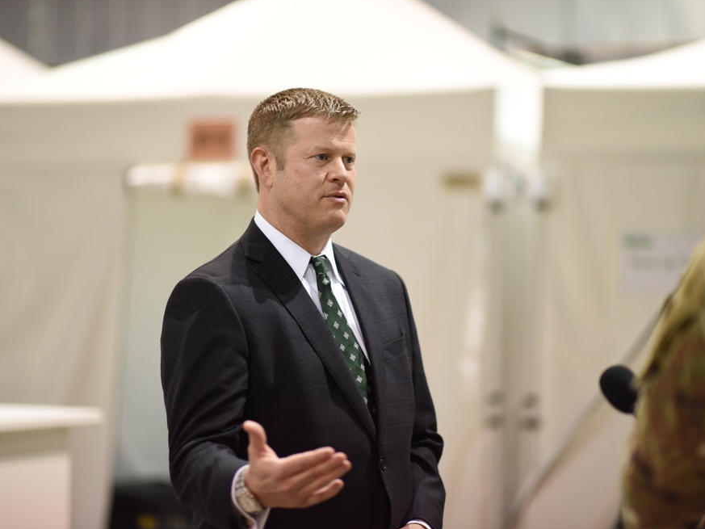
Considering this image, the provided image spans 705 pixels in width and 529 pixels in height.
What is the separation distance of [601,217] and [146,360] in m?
3.50

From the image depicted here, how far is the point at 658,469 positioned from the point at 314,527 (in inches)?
34.0

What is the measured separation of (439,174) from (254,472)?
2.86 meters

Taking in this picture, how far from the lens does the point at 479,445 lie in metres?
3.91

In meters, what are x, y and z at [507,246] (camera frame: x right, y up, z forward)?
(0.77, 0.09, 4.19)

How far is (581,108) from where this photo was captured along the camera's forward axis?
3.96 metres

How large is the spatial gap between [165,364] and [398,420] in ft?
1.56

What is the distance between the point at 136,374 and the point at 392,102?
3.11 metres

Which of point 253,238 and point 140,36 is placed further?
point 140,36

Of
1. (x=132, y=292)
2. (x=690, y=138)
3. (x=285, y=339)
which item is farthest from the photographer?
(x=132, y=292)

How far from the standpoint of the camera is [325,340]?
5.36 ft

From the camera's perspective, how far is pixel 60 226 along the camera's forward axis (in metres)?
4.52

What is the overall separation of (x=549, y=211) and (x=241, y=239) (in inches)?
101

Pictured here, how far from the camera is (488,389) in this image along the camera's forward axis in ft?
13.0

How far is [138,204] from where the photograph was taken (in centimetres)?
614

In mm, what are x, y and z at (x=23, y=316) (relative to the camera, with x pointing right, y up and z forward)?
(-1780, -279, 4567)

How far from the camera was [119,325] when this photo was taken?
14.6 feet

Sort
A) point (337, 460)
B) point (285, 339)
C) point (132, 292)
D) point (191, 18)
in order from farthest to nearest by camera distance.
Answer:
point (191, 18) → point (132, 292) → point (285, 339) → point (337, 460)

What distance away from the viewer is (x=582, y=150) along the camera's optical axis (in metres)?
3.99

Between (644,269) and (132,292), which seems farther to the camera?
(132,292)

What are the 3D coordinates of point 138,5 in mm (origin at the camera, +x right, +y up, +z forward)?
(-2126, 2576, 8402)

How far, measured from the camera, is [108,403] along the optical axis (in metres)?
4.43

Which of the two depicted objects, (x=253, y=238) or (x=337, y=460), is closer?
(x=337, y=460)
